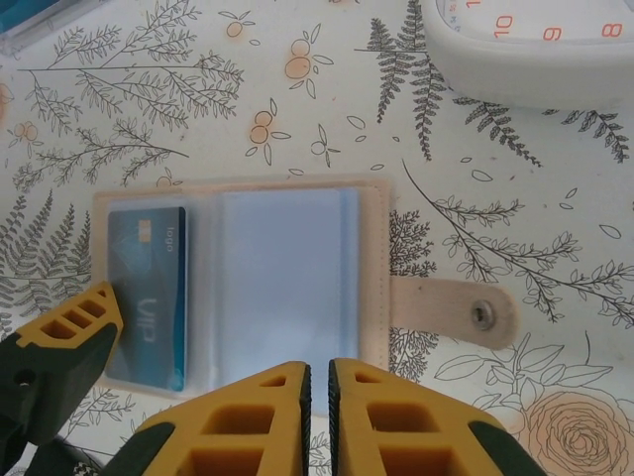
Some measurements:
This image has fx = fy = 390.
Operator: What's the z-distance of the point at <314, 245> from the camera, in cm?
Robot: 17.5cm
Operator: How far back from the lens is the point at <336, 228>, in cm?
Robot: 17.5cm
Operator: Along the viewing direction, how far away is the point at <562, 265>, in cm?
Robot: 15.2cm
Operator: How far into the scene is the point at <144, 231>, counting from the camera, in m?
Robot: 0.195m
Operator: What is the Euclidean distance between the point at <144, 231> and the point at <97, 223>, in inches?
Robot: 1.7in
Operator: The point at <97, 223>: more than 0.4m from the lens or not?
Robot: No
